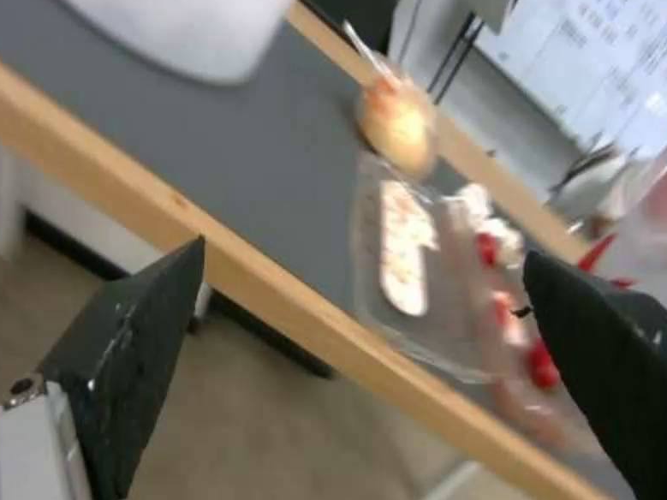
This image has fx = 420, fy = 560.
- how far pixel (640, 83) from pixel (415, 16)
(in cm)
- 147 cm
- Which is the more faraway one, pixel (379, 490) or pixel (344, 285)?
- pixel (379, 490)
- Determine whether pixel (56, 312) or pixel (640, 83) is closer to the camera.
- pixel (56, 312)
